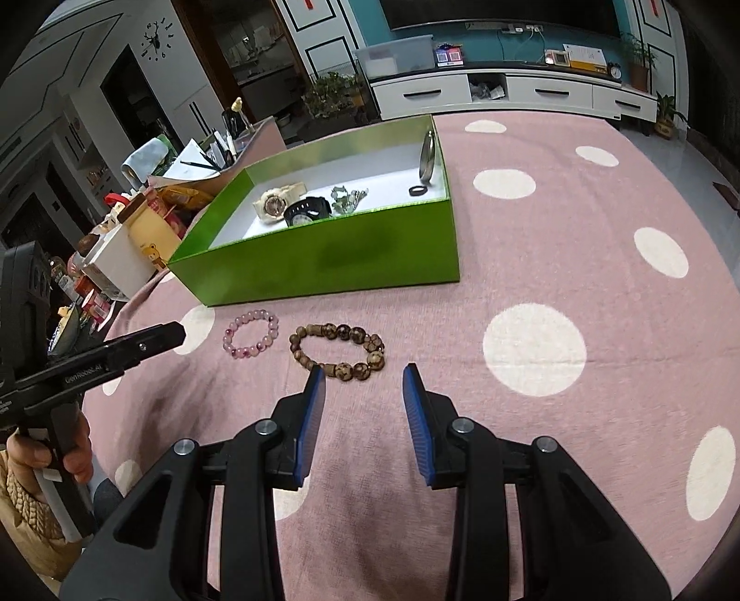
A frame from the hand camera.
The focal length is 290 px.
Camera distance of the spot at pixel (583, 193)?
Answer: 22.8 cm
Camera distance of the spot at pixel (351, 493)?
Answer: 13.8 cm
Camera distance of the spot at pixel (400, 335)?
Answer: 19.8 cm
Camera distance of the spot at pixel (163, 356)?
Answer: 26.8 cm
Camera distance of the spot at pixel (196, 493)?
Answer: 5.4 cm
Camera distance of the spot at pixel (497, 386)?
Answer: 15.3 cm
